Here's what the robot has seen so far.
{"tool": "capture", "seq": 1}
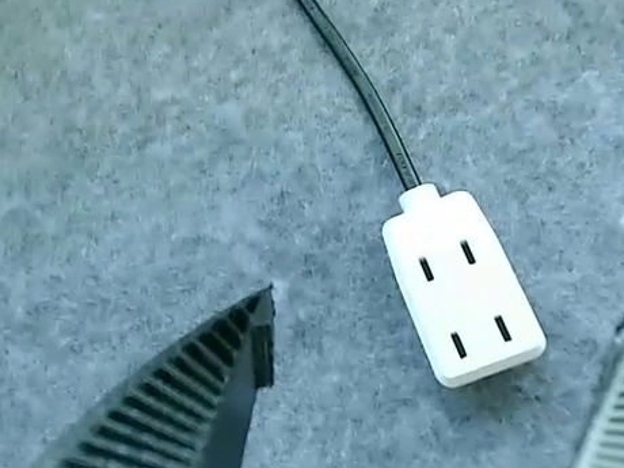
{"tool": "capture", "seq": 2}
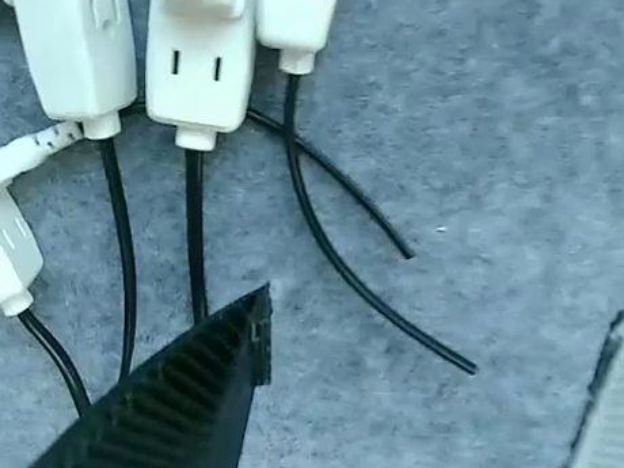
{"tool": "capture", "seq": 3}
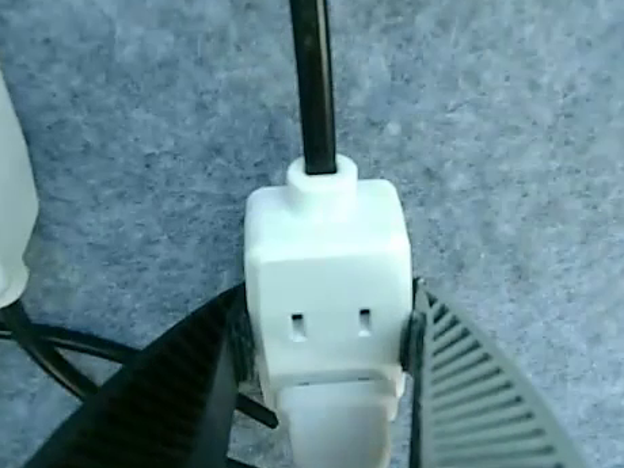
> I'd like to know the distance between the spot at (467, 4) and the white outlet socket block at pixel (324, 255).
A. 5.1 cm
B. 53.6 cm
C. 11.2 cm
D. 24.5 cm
A.
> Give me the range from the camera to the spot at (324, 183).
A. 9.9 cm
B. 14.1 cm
A.
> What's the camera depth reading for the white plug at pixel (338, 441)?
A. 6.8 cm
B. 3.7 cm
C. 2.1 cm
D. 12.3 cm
D.
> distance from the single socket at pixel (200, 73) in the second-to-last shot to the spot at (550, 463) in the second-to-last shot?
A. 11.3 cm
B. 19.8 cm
B.
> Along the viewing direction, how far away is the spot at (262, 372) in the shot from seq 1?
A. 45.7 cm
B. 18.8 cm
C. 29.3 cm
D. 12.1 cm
D.
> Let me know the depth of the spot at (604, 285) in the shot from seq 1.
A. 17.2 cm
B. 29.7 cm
A.
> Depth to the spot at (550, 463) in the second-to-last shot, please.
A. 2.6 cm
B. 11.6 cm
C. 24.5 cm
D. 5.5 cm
C.
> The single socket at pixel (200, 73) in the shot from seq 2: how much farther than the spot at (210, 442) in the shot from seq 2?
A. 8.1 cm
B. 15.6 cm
A.
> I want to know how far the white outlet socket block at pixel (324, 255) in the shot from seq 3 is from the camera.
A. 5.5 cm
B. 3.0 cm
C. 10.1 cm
C.
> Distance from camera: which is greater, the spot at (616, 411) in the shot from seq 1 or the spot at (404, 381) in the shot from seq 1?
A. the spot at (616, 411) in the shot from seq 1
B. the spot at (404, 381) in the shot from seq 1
B.
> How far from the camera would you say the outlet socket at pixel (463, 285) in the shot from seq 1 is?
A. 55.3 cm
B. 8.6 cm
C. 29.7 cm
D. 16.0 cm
D.
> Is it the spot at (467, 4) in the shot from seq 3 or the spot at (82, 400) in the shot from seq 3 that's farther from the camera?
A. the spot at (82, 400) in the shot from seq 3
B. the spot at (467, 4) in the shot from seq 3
A.
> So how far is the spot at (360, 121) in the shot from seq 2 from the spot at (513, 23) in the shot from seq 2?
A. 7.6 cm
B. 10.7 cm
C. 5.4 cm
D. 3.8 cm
C.
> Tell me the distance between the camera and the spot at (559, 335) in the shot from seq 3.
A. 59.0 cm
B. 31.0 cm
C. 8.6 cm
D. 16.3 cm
D.
